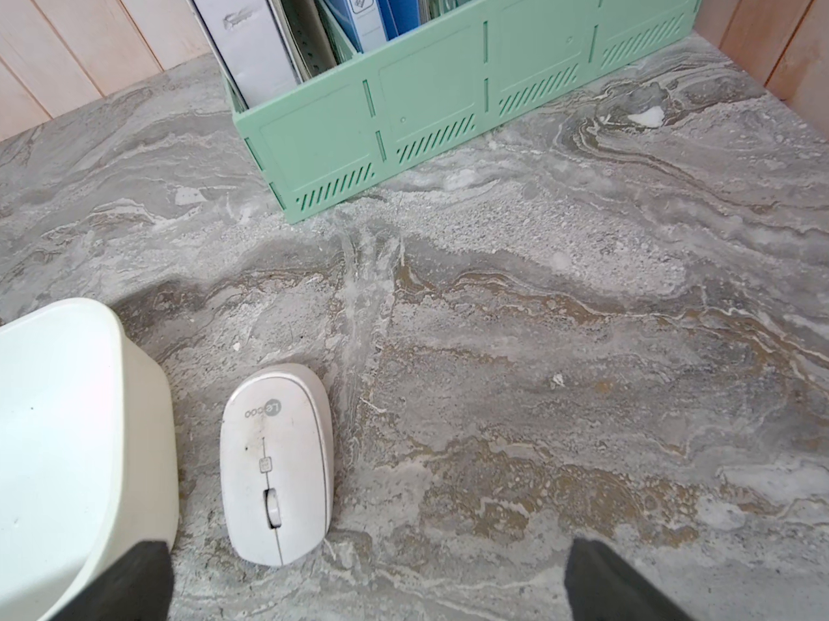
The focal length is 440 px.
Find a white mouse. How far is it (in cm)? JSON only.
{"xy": [277, 418], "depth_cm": 23.0}
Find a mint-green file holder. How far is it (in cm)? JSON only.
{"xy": [516, 44], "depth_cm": 28.4}
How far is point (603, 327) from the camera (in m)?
0.240
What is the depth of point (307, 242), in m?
0.324
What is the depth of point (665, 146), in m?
0.285
